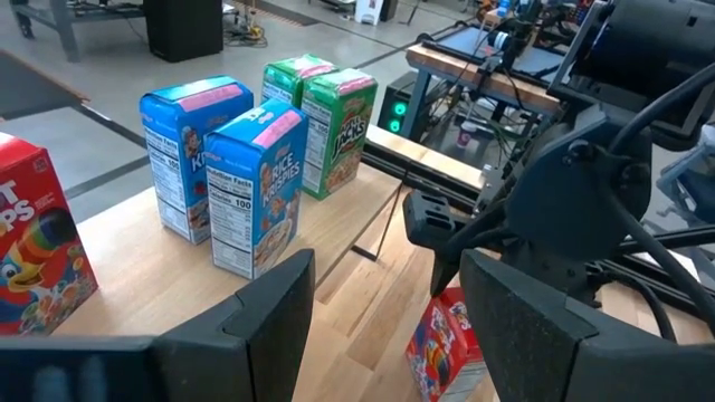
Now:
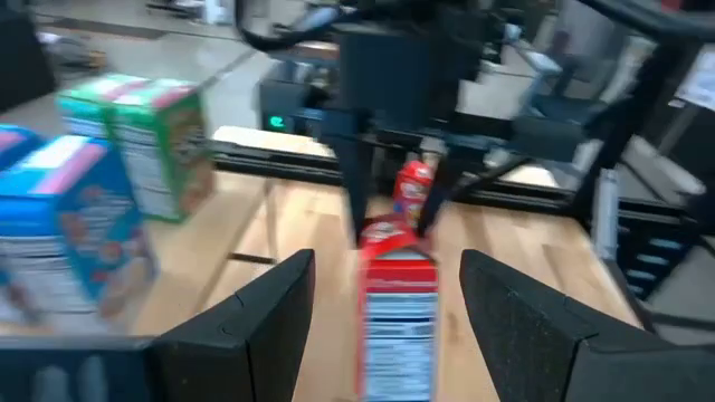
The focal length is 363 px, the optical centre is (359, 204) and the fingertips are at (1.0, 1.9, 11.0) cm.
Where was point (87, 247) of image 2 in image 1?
[267, 198]
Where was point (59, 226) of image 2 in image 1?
[258, 174]
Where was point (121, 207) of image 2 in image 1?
[293, 171]
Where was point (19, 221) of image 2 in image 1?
[235, 162]
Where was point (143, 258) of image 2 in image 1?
[291, 220]
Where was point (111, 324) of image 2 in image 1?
[256, 268]
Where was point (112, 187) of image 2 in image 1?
[294, 151]
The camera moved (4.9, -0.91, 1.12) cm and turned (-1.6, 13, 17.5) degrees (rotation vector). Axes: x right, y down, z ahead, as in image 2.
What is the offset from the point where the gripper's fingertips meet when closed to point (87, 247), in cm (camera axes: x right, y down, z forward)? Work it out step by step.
In image 1: (267, 198)
Lens distortion: small
Without the rotation = (267, 198) rotated by (1.6, -13, -17.5) degrees = (175, 231)
Disparity in x = 175 - 87 = 88 px
Pixels from centre = 175 - 359 = -184 px
Depth = (focal length * move right - pixels from centre * move ahead) / disparity = (363 * 4.9 - (-184) * 1.12) / 88 = (1778.7 - (-206.08)) / 88 = 1984.78 / 88 = 22.6 cm
Right of the camera ≈ -17.2 cm
Down from the camera ≈ 2.7 cm
Offset = (right, down, depth) - fingertips = (-17.2, 2.7, 22.6) - (1.0, 1.9, 11.0) = (-18.2, 0.8, 11.6) cm
If I closed now, would that point be between the fingertips? no
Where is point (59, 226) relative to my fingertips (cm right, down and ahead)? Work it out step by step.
In image 1: (258, 174)
Lens distortion: small
Without the rotation = (258, 174) rotated by (1.6, -13, -17.5) degrees = (156, 209)
Disparity in x = 156 - 59 = 97 px
Pixels from centre = 156 - 359 = -203 px
Depth = (focal length * move right - pixels from centre * move ahead) / disparity = (363 * 4.9 - (-203) * 1.12) / 97 = (1778.7 - (-227.36)) / 97 = 2006.06 / 97 = 20.7 cm
Right of the camera ≈ -17.4 cm
Down from the camera ≈ 1.3 cm
Offset = (right, down, depth) - fingertips = (-17.4, 1.3, 20.7) - (1.0, 1.9, 11.0) = (-18.4, -0.6, 9.7) cm
If I closed now, would that point be between the fingertips? no
